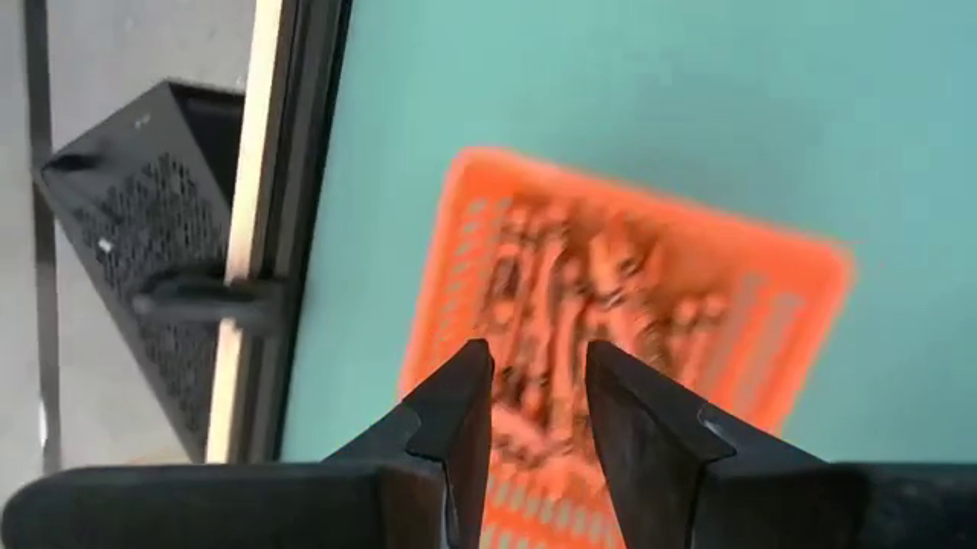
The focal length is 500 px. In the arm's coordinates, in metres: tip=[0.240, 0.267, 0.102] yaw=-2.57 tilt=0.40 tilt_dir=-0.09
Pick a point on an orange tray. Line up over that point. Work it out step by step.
Orange tray: pixel (641, 305)
Spot straight below the gripper: (589, 307)
Gap right in the image: about 0.019 m
Gap up in the image: about 0.002 m
Image right, in the arm's axes = (cos(yaw), sin(yaw)) = (cos(-2.57), sin(-2.57)) = (-0.841, -0.541)
Image up, in the arm's axes = (-sin(yaw), cos(yaw)) = (0.541, -0.841)
Move = gap right * image right + gap up * image up = 0.019 * (-0.841, -0.541) + 0.002 * (0.541, -0.841) = (-0.015, -0.012) m
New position = tip + move = (0.240, 0.267) + (-0.015, -0.012) = (0.225, 0.255) m
Length of the move = sqrt((-0.015)^2 + (-0.012)^2) = 0.019 m
Already lined up (within 0.02 m)? 0.019 < 0.02, so yes
